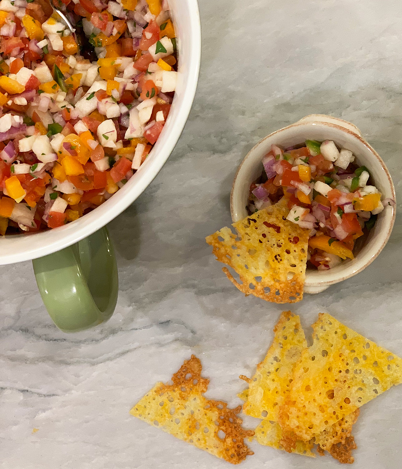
Q: For this image, is the camera closer to the diced yellow bell pepper at (330, 247) or not, when compared with pixel (151, 94)?
A: No.
Q: Tell me how far it is between the bowl rim at (372, 152) and pixel (151, 94). I need it in inches. Round it.
A: Roughly 5in.
Q: What's the camera-distance offset of the cheese crisp chip at (194, 415) beyond pixel (333, 189)? I need it in inches. Round it.
A: About 2in.
Q: the camera and the small ceramic ramekin more than 6in apart?
A: Yes.
Q: How far is the bowl rim at (372, 152) from me, looking through this camera? I need it in inches. Round it.
A: I'd say 13in.
